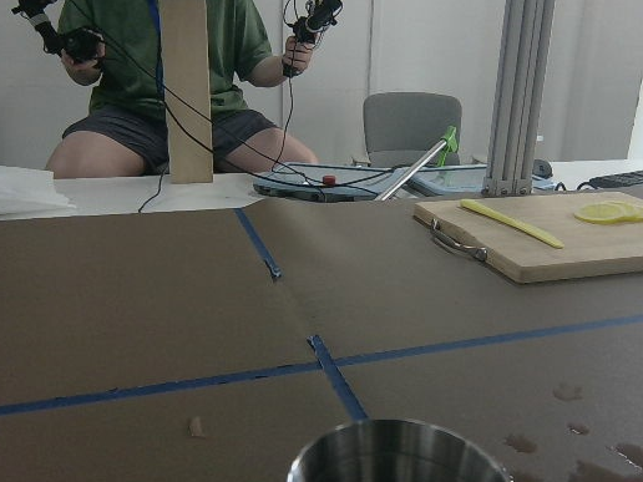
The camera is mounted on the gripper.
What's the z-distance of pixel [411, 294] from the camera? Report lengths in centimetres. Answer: 50.4 centimetres
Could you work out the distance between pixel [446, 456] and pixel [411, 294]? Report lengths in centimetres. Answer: 37.1 centimetres
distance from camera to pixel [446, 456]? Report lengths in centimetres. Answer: 13.7 centimetres
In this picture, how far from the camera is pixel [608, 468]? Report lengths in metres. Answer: 0.296 metres
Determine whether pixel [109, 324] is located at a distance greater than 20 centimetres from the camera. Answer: Yep
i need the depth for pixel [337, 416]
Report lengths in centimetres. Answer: 33.8 centimetres
